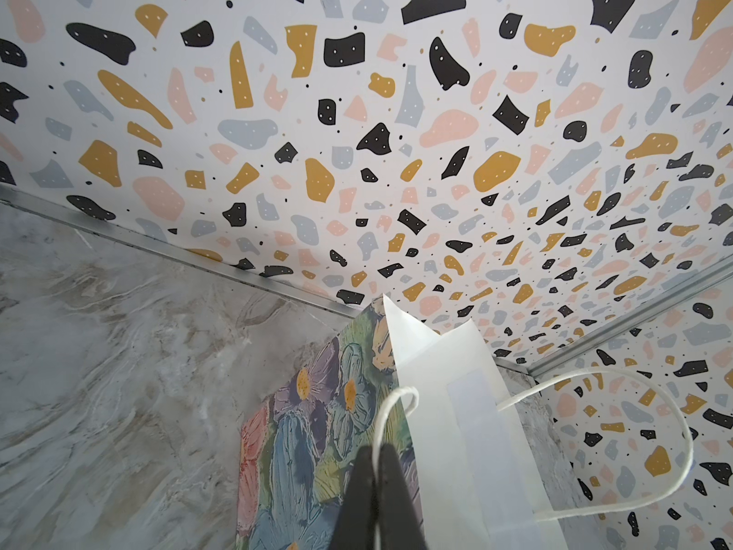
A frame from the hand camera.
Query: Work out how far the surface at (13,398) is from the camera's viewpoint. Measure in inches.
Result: 10.7
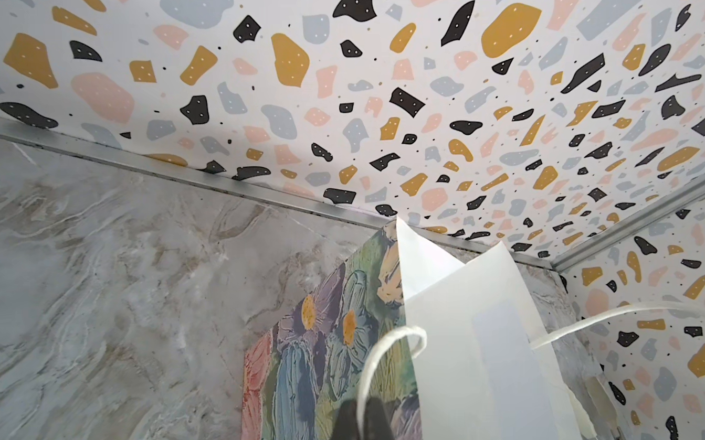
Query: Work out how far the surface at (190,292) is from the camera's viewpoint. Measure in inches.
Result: 15.4
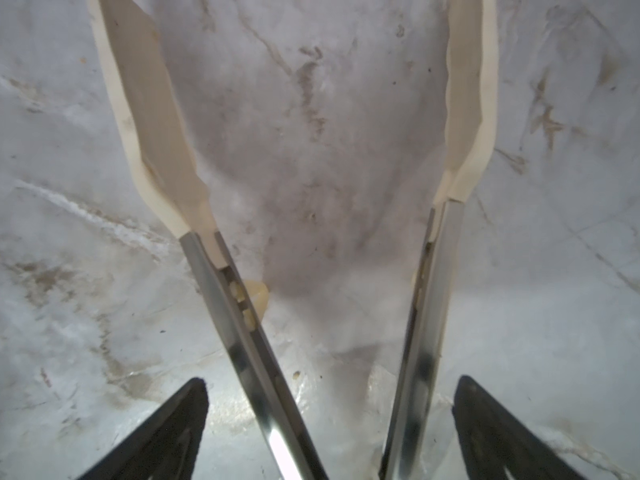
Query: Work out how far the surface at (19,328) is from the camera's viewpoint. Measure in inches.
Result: 5.1
